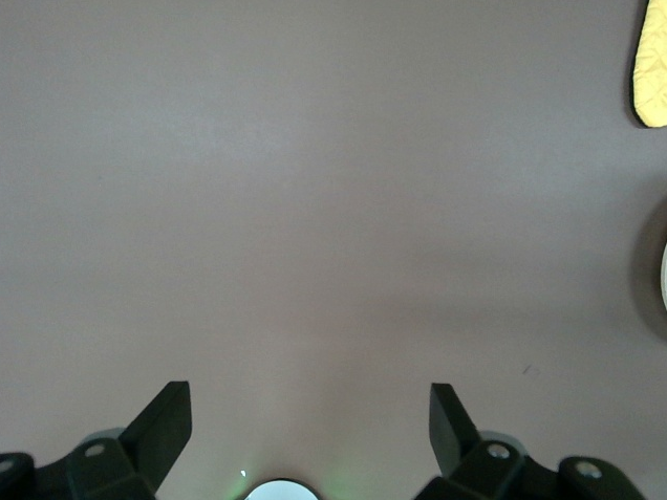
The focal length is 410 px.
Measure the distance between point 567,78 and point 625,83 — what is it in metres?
0.085

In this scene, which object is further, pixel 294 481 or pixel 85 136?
pixel 294 481

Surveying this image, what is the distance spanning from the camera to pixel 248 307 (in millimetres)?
663

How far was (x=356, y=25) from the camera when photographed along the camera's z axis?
590mm

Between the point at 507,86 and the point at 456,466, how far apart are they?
615mm

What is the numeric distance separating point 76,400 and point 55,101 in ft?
1.623

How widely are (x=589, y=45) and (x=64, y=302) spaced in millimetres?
908

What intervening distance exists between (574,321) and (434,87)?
43.5cm

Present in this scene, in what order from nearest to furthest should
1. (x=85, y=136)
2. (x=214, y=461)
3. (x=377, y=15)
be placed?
(x=377, y=15)
(x=85, y=136)
(x=214, y=461)

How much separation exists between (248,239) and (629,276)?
2.005 feet

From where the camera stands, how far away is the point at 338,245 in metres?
0.643

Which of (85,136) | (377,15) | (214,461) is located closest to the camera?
(377,15)

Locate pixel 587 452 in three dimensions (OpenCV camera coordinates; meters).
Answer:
(0.440, 0.350, 0.691)

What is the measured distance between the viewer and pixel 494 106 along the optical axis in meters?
0.604

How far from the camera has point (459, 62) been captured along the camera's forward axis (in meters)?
0.595

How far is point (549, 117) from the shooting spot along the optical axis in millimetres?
605

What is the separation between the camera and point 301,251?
64.5 centimetres

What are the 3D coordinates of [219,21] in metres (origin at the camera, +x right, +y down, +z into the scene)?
(-0.166, -0.334, 0.593)

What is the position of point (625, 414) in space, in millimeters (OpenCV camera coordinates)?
(496, 280, 678)

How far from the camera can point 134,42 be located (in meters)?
0.601

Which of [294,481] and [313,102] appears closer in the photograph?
[313,102]

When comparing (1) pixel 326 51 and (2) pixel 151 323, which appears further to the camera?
(2) pixel 151 323

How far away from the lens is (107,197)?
2.097 feet
